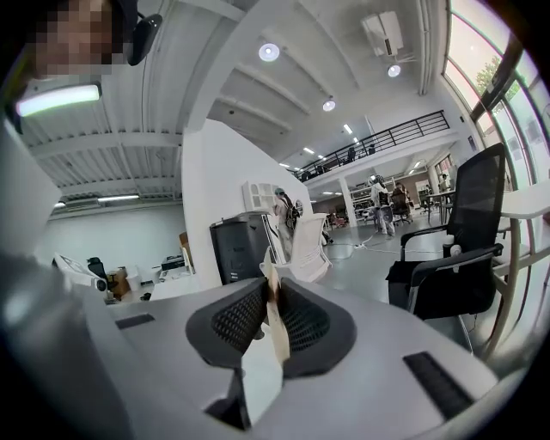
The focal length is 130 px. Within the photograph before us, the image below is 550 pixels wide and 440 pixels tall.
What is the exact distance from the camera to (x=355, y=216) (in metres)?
4.896

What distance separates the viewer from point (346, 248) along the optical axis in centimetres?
260.3

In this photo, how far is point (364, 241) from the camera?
8.697ft

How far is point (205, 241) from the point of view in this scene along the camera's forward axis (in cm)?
136.5

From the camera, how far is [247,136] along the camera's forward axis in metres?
5.708

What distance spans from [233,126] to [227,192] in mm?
4518

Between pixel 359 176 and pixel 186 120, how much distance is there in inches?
241.25

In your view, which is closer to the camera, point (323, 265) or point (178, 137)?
point (323, 265)

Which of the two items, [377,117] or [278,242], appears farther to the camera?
[377,117]

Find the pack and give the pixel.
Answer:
(277, 335)

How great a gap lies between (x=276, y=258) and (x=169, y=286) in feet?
3.748

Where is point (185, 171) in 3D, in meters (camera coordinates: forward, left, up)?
(1.300, 1.063, 0.534)

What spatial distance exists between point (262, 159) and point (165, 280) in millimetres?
3275

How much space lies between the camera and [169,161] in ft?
7.070

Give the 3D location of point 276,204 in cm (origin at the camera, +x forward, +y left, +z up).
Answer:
(239.9, -0.6, 22.3)

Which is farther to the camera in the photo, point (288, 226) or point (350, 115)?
point (350, 115)

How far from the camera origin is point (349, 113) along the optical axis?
4.520 meters

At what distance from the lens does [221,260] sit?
1374 millimetres
